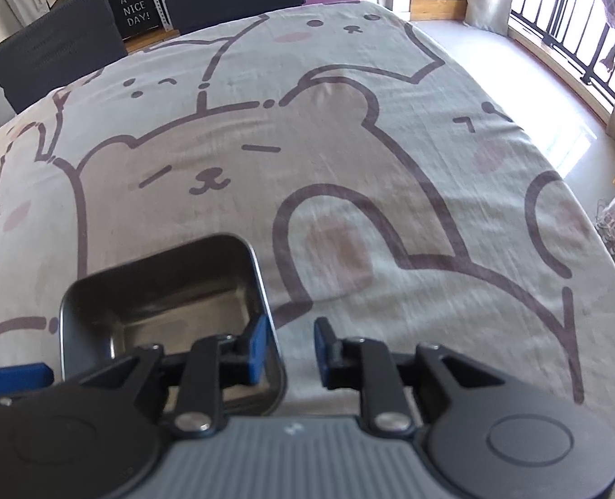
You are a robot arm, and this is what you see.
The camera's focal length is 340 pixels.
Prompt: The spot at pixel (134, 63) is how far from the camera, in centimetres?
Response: Around 39.8 centimetres.

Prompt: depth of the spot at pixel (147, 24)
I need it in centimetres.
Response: Around 144.5 centimetres.

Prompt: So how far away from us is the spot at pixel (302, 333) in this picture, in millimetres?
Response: Around 207 millimetres.

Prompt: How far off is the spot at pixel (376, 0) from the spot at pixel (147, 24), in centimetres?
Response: Around 141.9 centimetres.

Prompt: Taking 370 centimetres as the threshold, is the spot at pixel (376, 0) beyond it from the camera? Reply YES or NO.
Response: NO.

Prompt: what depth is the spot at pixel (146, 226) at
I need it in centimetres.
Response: Around 25.6 centimetres.

